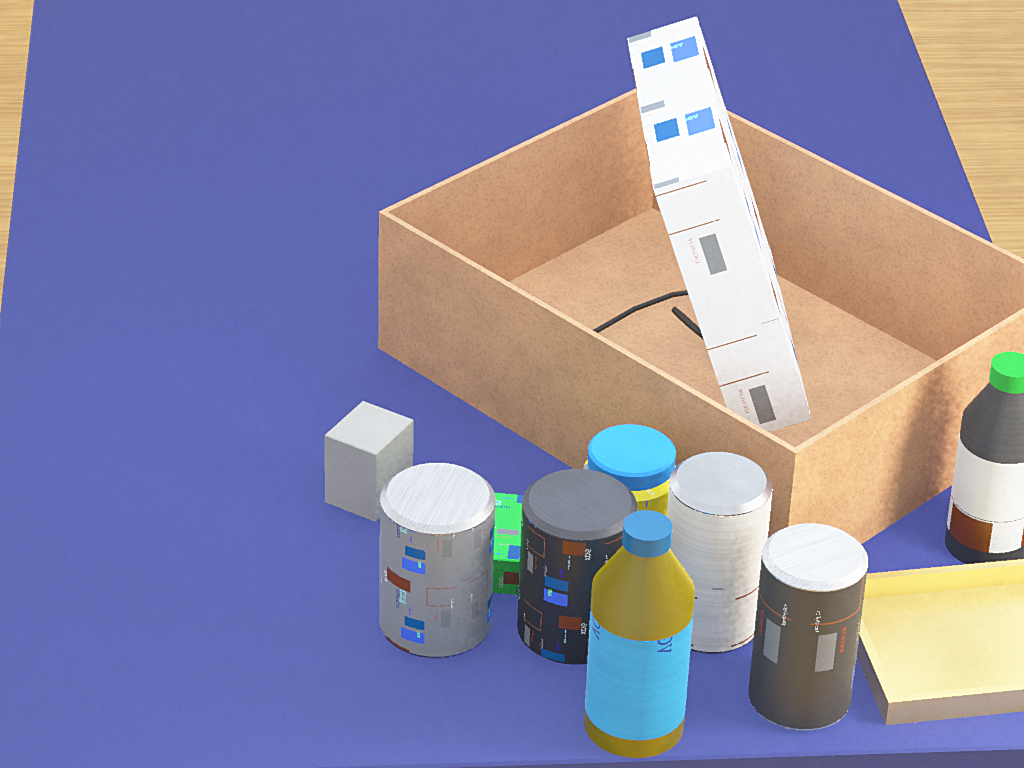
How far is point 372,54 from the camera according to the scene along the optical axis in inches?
102.91

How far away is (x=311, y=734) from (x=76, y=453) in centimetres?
34.4

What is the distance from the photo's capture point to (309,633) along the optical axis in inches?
77.57

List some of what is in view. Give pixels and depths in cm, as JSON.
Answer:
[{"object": "can", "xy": [807, 626], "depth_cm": 185.2}]

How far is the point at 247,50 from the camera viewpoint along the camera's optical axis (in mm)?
2613

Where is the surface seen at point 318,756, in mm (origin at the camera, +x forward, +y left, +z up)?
(1873, 121, -233)

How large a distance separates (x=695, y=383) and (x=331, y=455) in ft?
1.00

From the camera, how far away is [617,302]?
2299mm

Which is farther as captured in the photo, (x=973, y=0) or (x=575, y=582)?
(x=973, y=0)

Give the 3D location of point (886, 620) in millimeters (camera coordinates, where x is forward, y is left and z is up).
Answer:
(1994, -249, -157)

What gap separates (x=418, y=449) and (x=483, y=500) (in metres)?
0.23

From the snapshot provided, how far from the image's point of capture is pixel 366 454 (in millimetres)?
2040

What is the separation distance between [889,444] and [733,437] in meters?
0.12

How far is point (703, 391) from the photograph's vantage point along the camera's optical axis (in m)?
2.21

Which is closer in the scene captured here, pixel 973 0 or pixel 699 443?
pixel 699 443

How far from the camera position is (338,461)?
2.06 m

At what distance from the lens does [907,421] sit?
2.04 metres

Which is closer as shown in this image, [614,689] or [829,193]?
[614,689]
